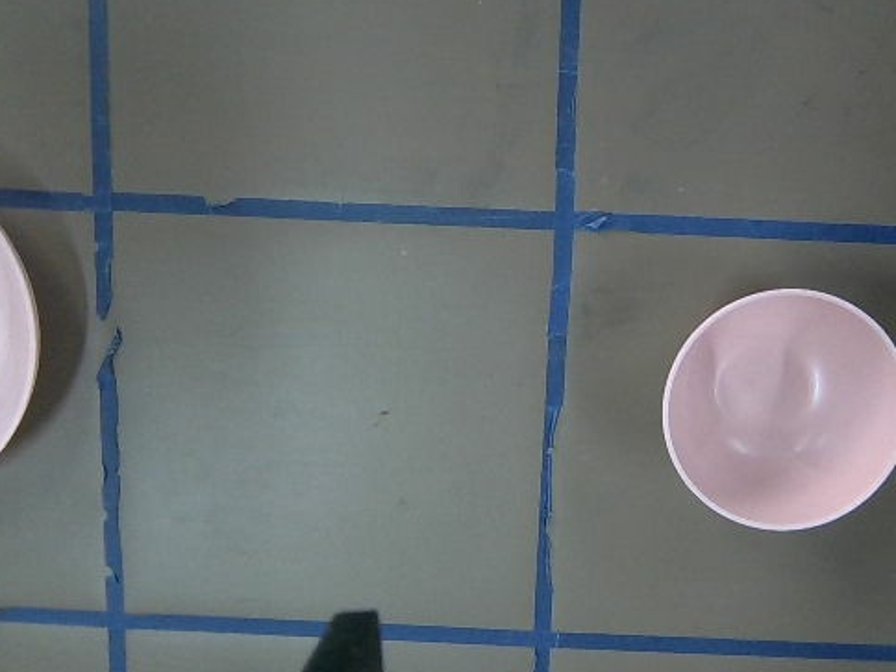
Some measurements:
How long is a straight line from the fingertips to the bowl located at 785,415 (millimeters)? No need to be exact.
315

